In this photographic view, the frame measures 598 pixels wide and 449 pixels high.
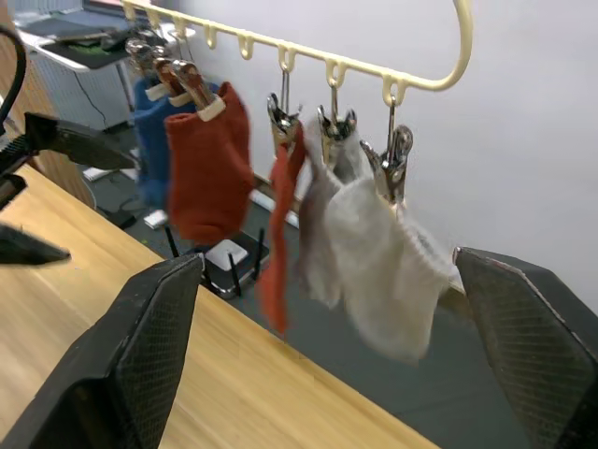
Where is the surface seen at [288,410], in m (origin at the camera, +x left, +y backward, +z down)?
(0.011, -0.353, 0.183)

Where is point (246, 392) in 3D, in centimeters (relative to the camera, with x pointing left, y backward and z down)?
(5.3, -36.3, 17.1)

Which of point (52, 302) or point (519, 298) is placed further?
point (52, 302)

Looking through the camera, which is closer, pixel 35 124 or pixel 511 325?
pixel 511 325

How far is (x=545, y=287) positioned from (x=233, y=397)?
1.145 feet

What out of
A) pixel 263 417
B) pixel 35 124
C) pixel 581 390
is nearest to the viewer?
pixel 581 390

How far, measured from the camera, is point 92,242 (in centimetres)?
48.4

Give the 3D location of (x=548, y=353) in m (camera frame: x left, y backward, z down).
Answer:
(-0.047, -0.067, 0.025)

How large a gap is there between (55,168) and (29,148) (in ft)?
1.47

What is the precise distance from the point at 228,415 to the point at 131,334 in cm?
33.1

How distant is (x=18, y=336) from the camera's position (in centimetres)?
39.2

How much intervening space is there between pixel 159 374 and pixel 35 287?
1.529 feet

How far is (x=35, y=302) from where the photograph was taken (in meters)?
0.42

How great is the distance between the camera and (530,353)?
72 millimetres

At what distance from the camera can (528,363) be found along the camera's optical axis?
0.240 ft

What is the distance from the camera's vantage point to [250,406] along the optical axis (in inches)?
13.94

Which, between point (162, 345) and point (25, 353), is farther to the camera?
point (25, 353)

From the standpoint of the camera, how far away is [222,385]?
0.37 metres

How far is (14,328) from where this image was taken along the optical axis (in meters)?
0.40

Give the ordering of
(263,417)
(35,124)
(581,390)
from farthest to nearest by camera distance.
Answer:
(263,417) > (35,124) > (581,390)

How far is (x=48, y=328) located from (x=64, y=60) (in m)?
0.83

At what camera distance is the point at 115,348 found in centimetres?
6.1
